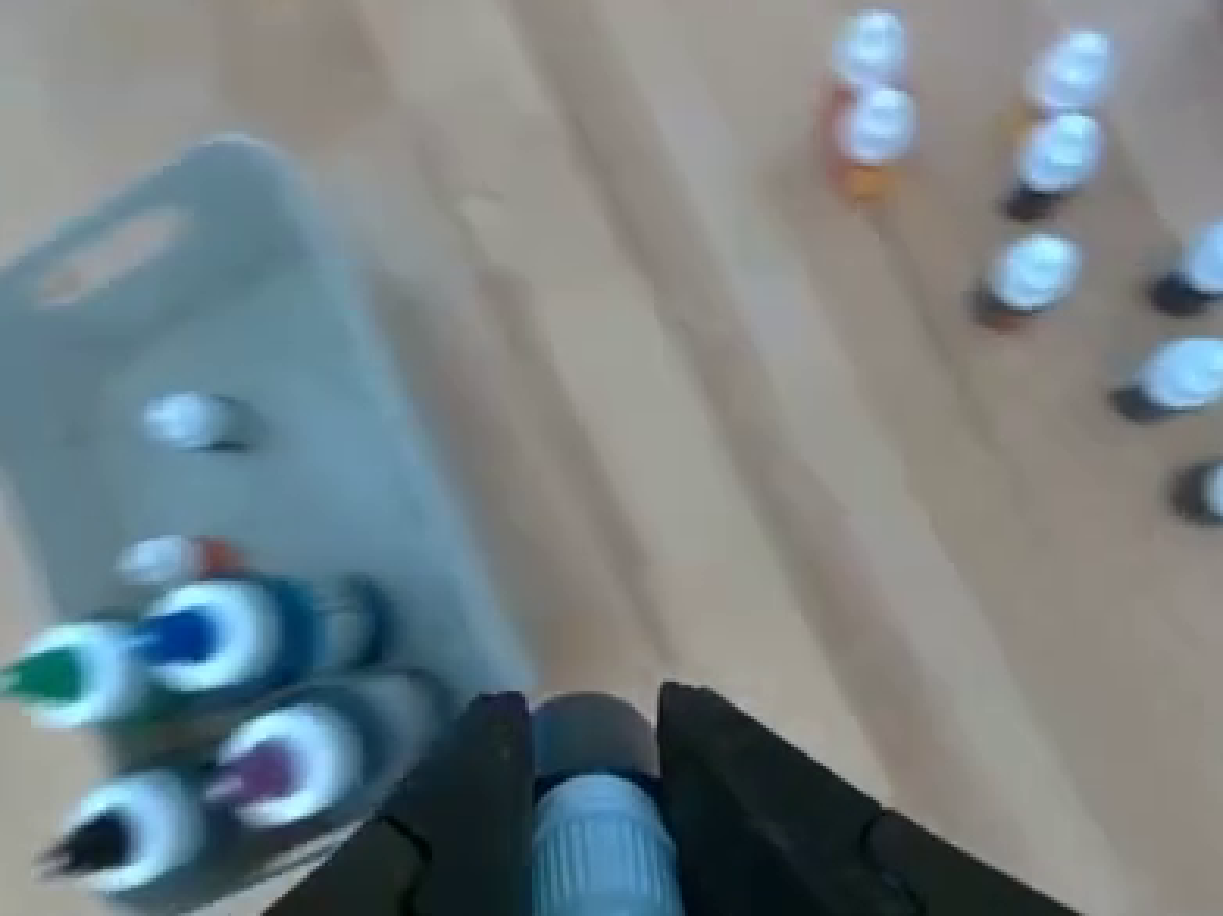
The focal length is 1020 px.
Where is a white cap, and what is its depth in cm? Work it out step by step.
Pixel: (1068, 76)
Opposite edges: (1069, 32), (1069, 110)
Size in pixels = 110 - 32 = 78 px
Physical size ≈ 2.0 cm
Depth = focal length · physical size / size in pixels = 1020 · 2.0 / 78 = 26.2 cm
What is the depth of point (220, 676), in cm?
25.1
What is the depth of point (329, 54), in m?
0.361
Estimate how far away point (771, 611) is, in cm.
31.7
